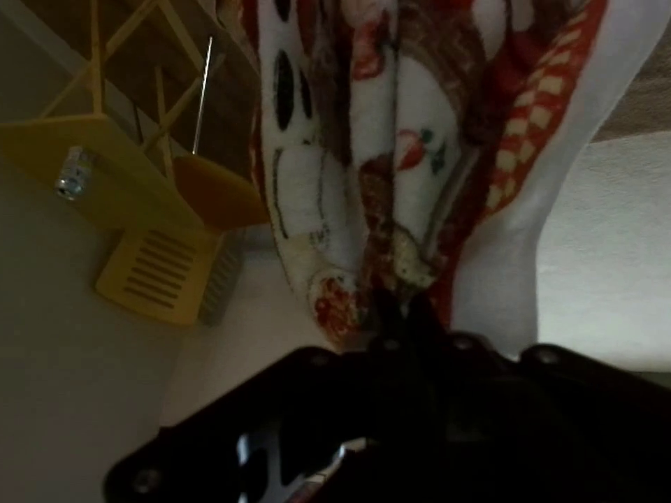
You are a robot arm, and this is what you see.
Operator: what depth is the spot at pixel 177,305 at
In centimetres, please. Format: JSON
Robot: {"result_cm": 220.3}
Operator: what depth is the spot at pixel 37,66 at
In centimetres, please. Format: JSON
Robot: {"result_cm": 168.2}
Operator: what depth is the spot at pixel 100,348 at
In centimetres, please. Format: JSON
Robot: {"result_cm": 191.4}
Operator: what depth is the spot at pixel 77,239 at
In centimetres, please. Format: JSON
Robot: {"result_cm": 183.1}
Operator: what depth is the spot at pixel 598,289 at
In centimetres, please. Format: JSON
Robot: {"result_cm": 287.9}
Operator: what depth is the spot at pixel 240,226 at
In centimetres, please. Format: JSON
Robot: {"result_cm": 208.5}
